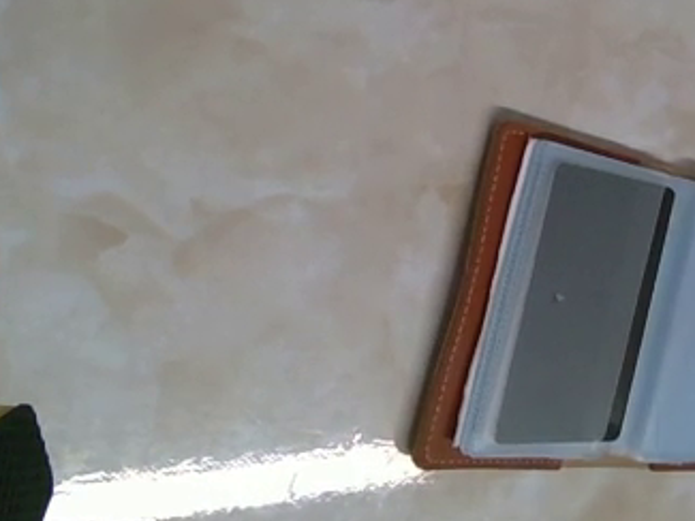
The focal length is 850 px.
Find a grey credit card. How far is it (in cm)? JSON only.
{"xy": [604, 225], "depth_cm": 26.1}
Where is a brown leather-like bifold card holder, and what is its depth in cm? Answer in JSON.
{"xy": [623, 332], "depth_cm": 27.1}
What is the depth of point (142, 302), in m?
0.198
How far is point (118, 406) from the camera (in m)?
0.198
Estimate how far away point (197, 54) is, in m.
0.198
